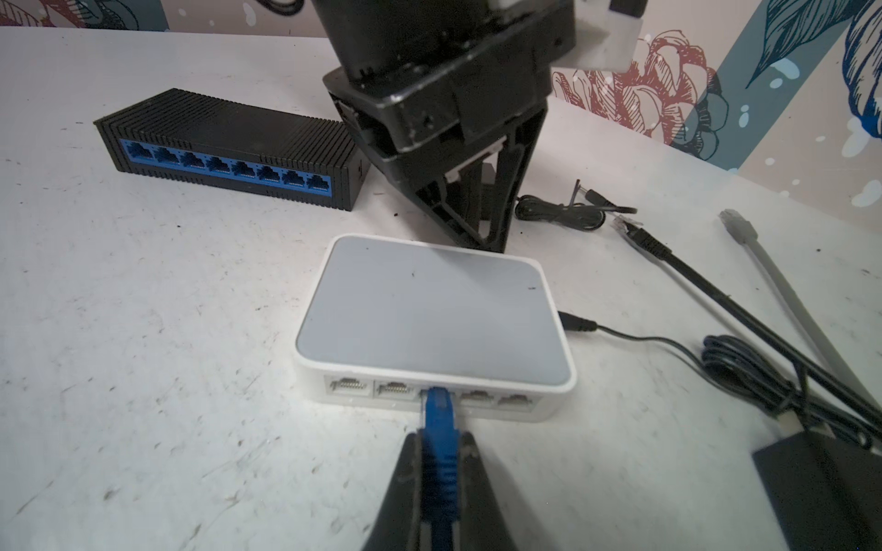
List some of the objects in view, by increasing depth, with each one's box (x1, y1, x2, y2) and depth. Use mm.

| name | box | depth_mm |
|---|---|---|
| white network switch | [295, 235, 577, 422] | 115 |
| coiled black cable | [560, 312, 882, 450] | 145 |
| black network switch | [95, 89, 370, 210] | 176 |
| coiled black cable | [514, 195, 636, 231] | 218 |

